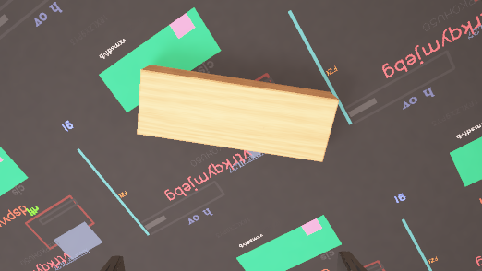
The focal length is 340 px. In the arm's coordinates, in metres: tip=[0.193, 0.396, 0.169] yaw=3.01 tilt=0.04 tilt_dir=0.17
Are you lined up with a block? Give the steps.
Block: at (234, 112)
Spot straight below the gripper: (234, 139)
Gap right in the image ≈ 0.002 m
Gap up in the image ≈ 0.026 m
Image right, in the arm's axes = (cos(yaw), sin(yaw)) = (cos(3.01), sin(3.01)) = (-0.991, 0.131)
Image up, in the arm's axes = (-sin(yaw), cos(yaw)) = (-0.131, -0.991)
Move = gap right · image right + gap up · image up = 0.002 · (-0.991, 0.131) + 0.026 · (-0.131, -0.991) = (-0.005, -0.026) m
New position = tip + move = (0.193, 0.396) + (-0.005, -0.026) = (0.188, 0.370) m
Distance to move = √((-0.005)² + (-0.026)²) = 0.026 m
Lined up (within 0.02 m)? 0.026 ≥ 0.02, so no
